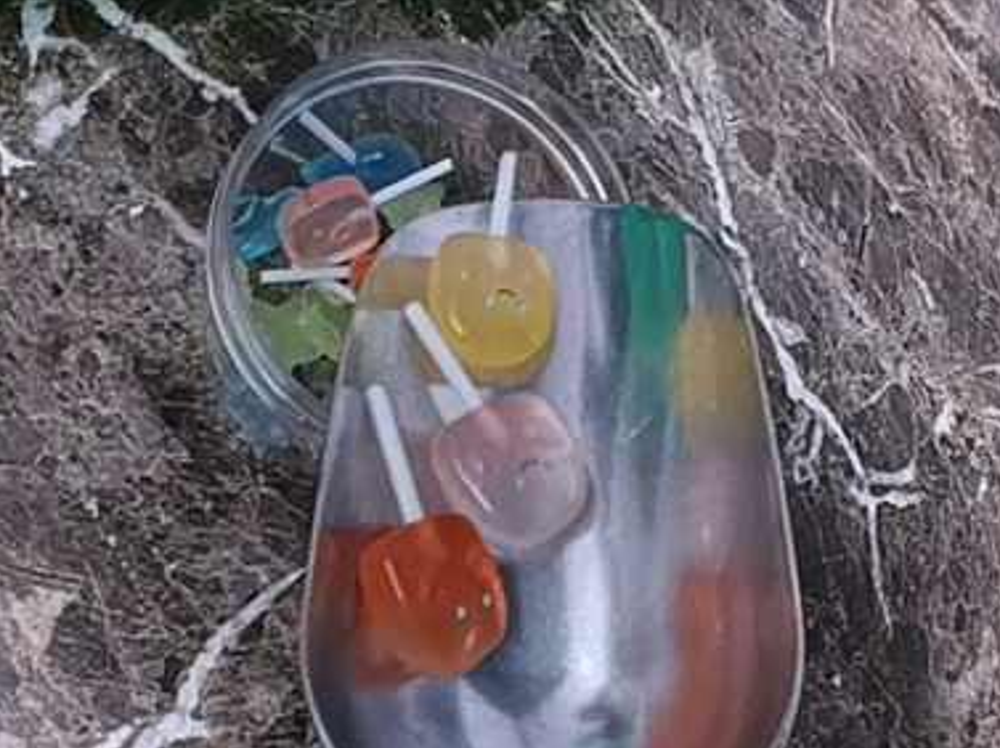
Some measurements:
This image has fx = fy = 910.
Q: Imagine sliding the yellow candy seen at x=494, y=285 to where the shiny metal scoop seen at x=624, y=725 is: how far left/right, up/down and forward/back does it go, by the camera's axes? Use cm. Use signs: + is left and up and forward.
A: -1.6, -5.5, -2.6
Q: Can you tell me if the yellow candy seen at x=494, y=285 is too wide for a gripper that opens to 4 centimetres?
A: No
